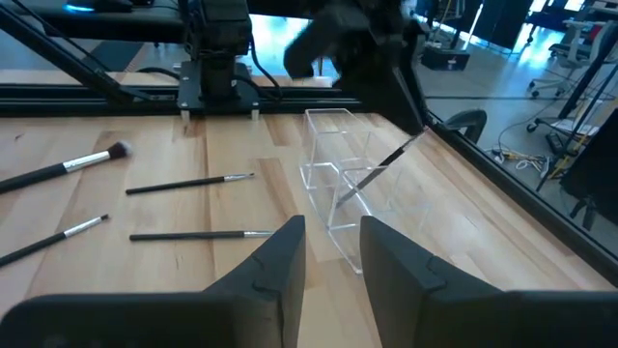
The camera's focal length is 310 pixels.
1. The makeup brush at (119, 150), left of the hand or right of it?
Left.
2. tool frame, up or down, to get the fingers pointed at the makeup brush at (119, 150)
Down.
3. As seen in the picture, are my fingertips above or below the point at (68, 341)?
Above.
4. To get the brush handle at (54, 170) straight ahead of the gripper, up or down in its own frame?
Down.
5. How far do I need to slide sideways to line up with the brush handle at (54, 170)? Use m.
Left: 0.283 m.
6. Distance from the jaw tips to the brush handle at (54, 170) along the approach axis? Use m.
0.219 m.
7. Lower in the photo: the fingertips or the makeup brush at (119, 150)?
The fingertips.
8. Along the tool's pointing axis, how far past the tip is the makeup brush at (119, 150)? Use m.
0.264 m.
